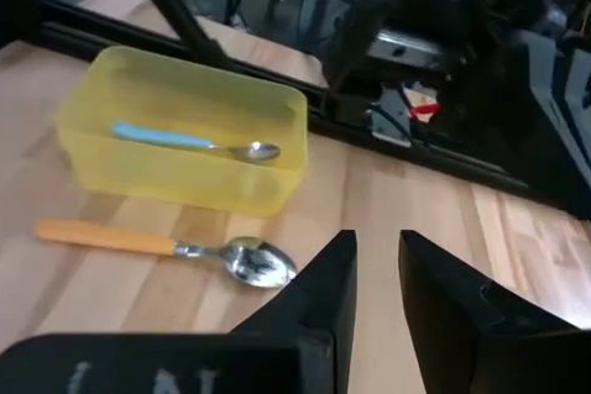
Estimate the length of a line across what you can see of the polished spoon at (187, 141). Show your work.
Physical size ≈ 15.0 cm
Edges: (113, 130), (278, 155)
Apparent size = √((278 - 113)² + (155 - 130)²) = 167 px
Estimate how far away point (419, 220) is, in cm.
42.8
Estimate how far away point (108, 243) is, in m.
0.294
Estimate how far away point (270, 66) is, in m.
0.549
